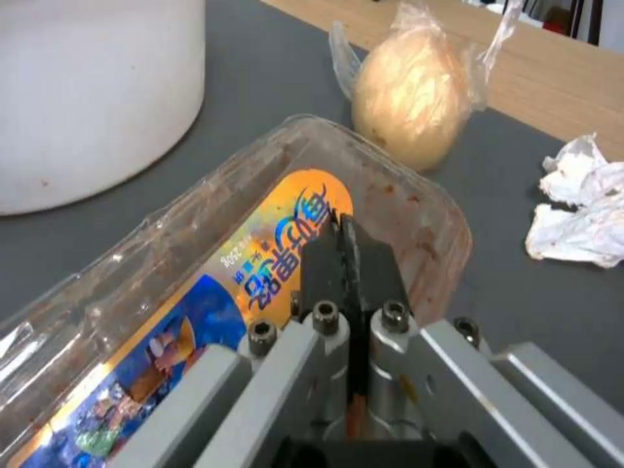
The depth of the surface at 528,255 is 18 cm.
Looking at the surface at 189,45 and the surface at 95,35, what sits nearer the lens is the surface at 95,35.
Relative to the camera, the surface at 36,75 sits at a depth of 13 cm.
